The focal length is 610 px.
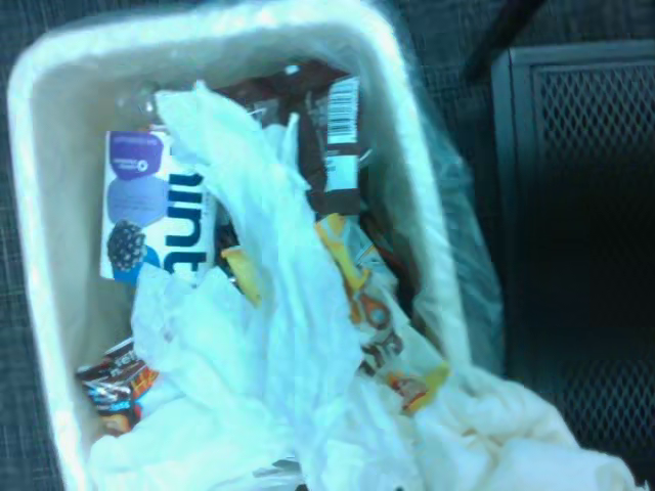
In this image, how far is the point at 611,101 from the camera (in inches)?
20.80

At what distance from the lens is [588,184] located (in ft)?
1.729

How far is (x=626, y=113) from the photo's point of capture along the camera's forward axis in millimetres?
528

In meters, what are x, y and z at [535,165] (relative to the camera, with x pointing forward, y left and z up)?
(0.526, -0.170, 0.072)

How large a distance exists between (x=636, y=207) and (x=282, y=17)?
1.100 feet

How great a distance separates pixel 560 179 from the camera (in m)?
0.527

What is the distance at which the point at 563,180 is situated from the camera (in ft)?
1.728

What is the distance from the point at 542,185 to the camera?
1.726 ft

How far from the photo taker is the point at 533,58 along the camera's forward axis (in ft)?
1.733

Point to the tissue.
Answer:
[512,445]

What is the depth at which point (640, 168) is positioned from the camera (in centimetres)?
52.8

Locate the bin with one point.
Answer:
(56,205)

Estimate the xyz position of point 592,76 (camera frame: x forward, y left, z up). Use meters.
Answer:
(0.528, -0.218, 0.148)
